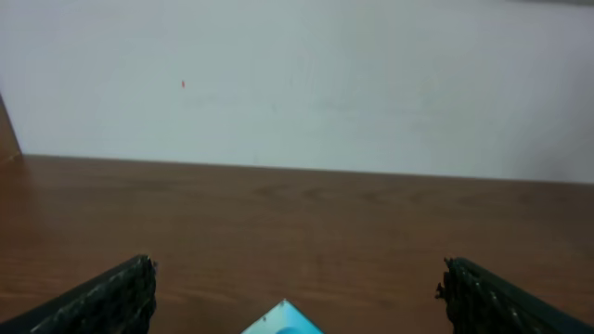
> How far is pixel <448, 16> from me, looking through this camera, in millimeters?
I'd say 537 millimeters.
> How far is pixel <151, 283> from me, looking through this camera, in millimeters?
I'd say 93 millimeters.
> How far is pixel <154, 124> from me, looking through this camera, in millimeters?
I'd say 603 millimeters.
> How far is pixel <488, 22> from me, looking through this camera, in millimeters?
I'd say 544 millimeters.
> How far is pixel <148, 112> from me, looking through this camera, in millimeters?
I'd say 591 millimeters.
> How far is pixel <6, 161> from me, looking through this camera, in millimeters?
I'd say 592 millimeters.
